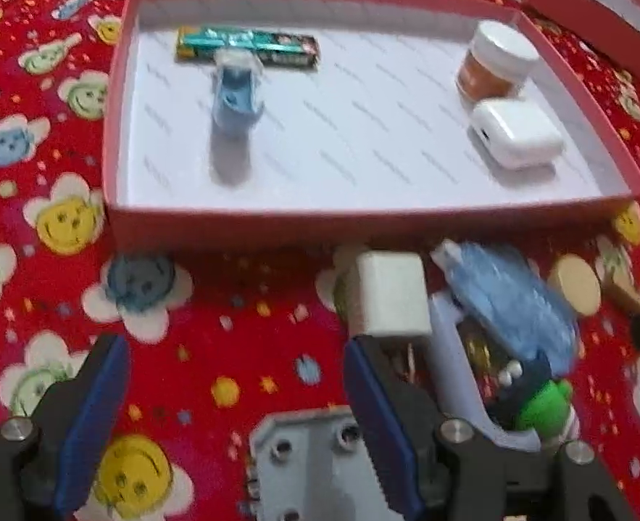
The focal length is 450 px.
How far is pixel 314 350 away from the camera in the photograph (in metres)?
0.159

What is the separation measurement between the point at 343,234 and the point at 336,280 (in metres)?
0.019

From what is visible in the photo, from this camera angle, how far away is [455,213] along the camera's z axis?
0.164 m

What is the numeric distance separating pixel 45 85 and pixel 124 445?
7.30 inches

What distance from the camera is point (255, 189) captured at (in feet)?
0.606

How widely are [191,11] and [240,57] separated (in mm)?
67

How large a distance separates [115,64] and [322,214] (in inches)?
4.44

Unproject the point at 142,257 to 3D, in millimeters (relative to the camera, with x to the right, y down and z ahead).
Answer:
(-67, -1, 160)

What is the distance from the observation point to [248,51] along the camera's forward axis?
22.0 cm

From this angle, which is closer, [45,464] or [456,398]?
[45,464]

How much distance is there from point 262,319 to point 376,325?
0.043 m

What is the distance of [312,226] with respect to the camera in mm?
156

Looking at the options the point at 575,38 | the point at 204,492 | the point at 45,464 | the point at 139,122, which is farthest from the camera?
the point at 575,38

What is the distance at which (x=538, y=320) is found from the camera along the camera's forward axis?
0.165 metres

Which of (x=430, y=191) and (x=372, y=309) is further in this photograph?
(x=430, y=191)

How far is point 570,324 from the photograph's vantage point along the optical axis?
174mm

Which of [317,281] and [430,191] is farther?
[430,191]

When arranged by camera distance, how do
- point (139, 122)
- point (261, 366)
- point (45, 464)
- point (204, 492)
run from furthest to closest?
point (139, 122)
point (261, 366)
point (204, 492)
point (45, 464)

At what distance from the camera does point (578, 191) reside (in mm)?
235

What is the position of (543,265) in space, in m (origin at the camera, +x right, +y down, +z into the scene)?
(0.112, 0.004, 0.202)

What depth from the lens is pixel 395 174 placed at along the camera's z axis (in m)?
0.205

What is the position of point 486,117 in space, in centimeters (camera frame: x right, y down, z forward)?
(9.2, -7.3, 21.8)

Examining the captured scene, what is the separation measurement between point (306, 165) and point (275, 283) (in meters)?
0.059
